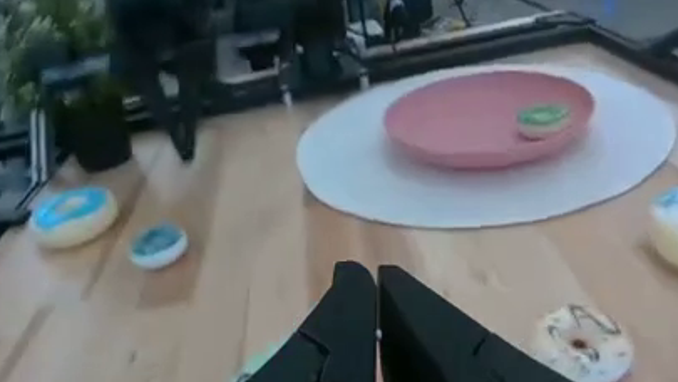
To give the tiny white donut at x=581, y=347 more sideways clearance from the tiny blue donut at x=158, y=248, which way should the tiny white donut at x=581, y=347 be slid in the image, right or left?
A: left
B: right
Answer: B: right
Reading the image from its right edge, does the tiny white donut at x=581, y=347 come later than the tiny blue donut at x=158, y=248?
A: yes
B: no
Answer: B: no
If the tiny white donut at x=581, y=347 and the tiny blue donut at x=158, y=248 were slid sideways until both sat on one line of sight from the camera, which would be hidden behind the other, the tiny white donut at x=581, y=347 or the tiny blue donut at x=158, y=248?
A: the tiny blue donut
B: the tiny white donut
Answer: A: the tiny blue donut
